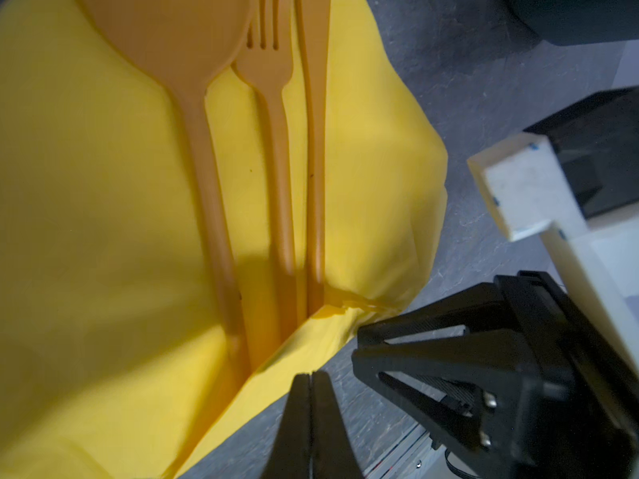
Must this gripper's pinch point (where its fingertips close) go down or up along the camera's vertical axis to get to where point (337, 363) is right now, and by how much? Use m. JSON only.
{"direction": "down", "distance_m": 0.023}

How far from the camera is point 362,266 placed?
151mm

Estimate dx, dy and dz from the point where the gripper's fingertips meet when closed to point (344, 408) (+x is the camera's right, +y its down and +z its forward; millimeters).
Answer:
(23, 63, 100)

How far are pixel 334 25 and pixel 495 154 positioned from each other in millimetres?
73

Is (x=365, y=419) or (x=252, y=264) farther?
(x=365, y=419)

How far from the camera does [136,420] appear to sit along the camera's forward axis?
0.314ft

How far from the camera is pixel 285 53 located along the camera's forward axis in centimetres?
9.1

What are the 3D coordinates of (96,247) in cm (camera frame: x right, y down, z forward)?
(-6.4, 0.2, 7.4)

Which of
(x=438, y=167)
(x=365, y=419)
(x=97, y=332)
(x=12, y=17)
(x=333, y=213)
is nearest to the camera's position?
(x=12, y=17)

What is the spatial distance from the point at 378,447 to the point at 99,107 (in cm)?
30.3

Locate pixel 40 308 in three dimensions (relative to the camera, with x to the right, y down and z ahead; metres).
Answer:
(-0.077, 0.018, 0.070)

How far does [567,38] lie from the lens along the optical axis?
19.3cm

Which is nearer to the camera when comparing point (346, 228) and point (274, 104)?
point (274, 104)

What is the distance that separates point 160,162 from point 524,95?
0.925ft

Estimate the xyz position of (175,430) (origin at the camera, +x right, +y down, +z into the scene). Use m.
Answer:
(-0.059, 0.073, 0.108)

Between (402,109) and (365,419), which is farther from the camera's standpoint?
(365,419)

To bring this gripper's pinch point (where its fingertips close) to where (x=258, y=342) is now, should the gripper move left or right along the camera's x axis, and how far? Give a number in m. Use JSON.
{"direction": "left", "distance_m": 0.022}

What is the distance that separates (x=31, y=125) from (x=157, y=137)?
27 millimetres

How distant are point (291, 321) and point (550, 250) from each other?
0.108 m

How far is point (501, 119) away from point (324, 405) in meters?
0.240

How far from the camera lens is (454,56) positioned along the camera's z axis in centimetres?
15.8

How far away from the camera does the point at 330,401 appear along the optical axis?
0.079m

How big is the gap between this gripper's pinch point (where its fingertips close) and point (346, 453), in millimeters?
32

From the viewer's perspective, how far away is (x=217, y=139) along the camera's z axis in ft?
0.286

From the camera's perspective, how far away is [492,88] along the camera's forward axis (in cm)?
19.6

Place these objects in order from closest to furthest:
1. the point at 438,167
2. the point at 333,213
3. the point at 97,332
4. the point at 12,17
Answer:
the point at 12,17 → the point at 97,332 → the point at 333,213 → the point at 438,167

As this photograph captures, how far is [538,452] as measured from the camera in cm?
11.0
